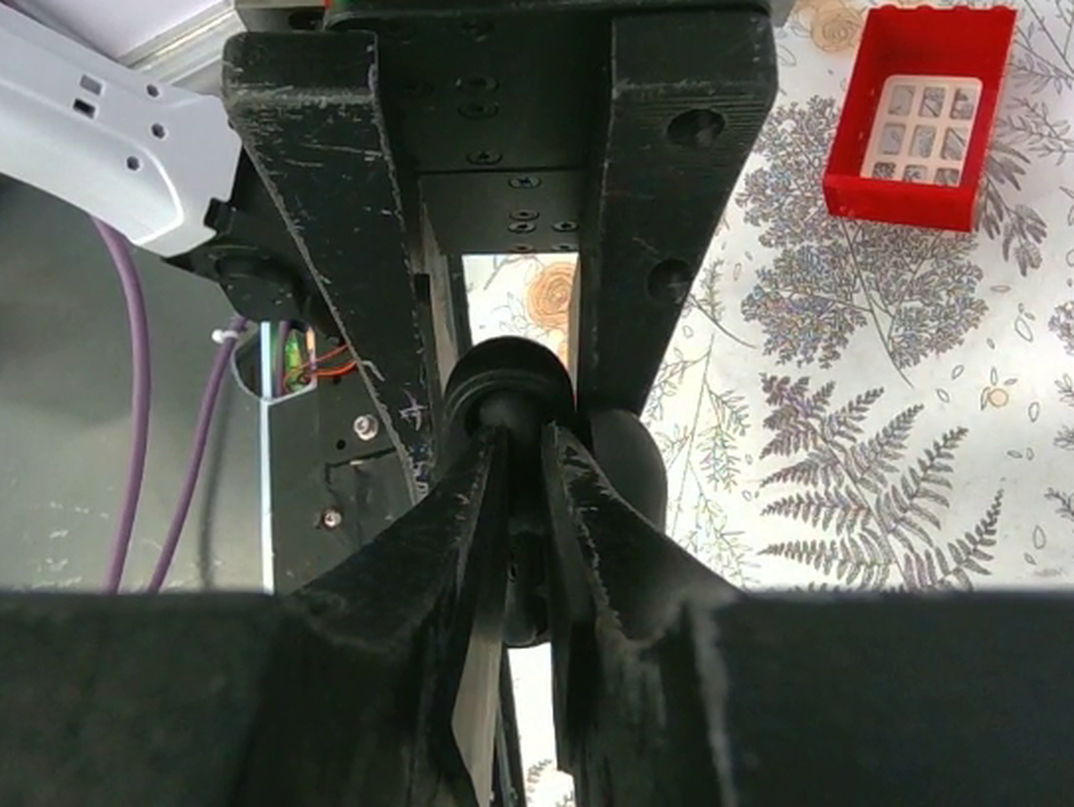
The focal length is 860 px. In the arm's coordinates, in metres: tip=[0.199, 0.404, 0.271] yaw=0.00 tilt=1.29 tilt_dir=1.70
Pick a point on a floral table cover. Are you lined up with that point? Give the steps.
Floral table cover: at (1007, 405)
Spot straight below the gripper: (524, 446)
Gap right in the picture ≈ 0.104 m
Gap up in the picture ≈ 0.070 m
Picture right, in the arm's axes = (cos(yaw), sin(yaw)) = (cos(0.00), sin(0.00)) = (1.000, 0.000)
Picture up, in the arm's axes = (-sin(yaw), cos(yaw)) = (0.000, 1.000)
Move = gap right * picture right + gap up * picture up = 0.104 * (1.000, 0.000) + 0.070 * (0.000, 1.000) = (0.104, 0.070) m
Target = tip + move = (0.199, 0.404) + (0.104, 0.070) = (0.303, 0.474) m
Distance to move = sqrt(0.104^2 + 0.070^2) = 0.125 m
Lined up (within 0.02 m)? 0.125 >= 0.02, so no
